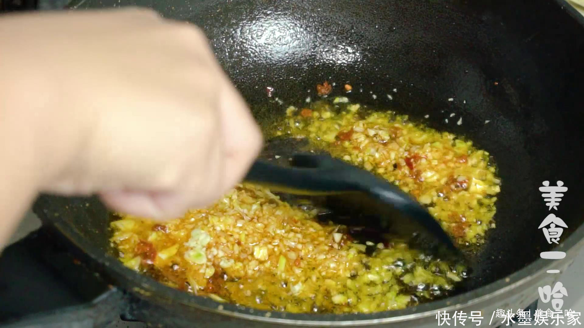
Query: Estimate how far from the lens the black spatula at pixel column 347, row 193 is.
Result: 44.3 cm
